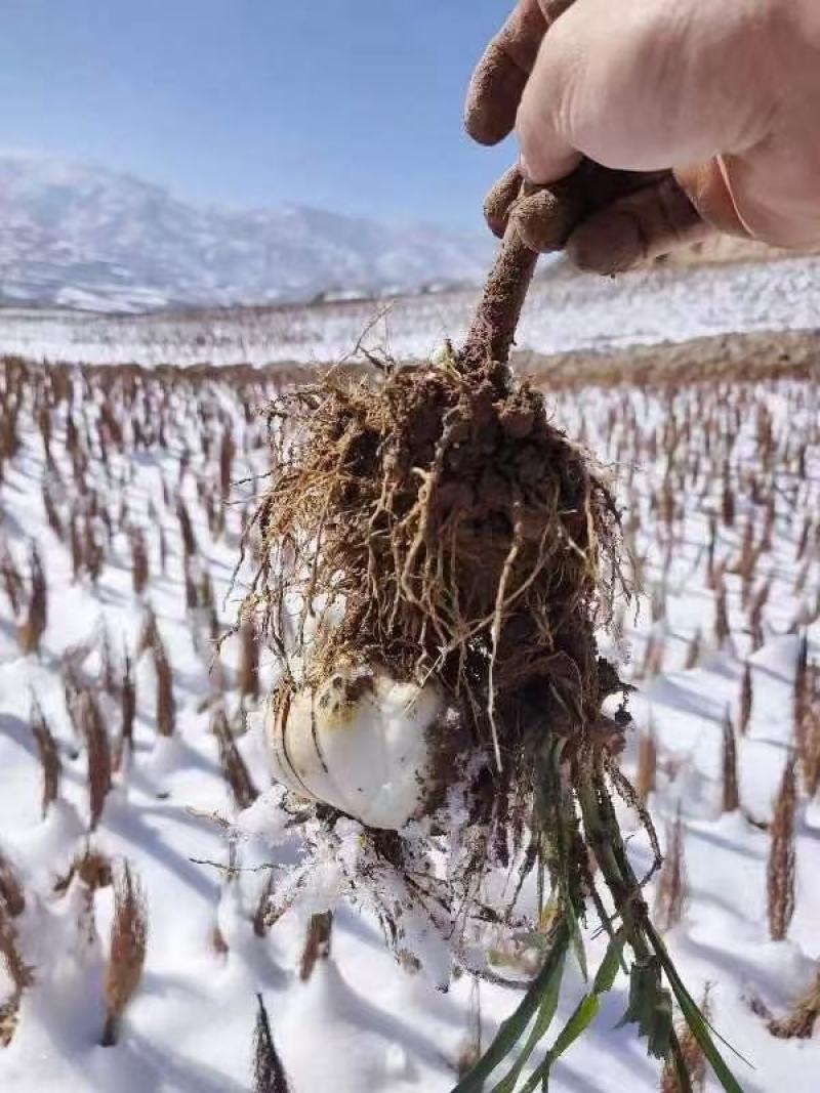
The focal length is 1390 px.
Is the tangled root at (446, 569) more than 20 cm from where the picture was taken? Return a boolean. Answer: true
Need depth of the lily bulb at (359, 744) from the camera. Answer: about 45.5 cm
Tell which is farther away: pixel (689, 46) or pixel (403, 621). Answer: pixel (403, 621)
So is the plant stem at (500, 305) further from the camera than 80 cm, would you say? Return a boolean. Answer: false
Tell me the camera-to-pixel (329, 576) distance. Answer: about 49.1 cm
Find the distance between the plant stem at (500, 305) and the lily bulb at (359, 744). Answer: about 15.0 cm
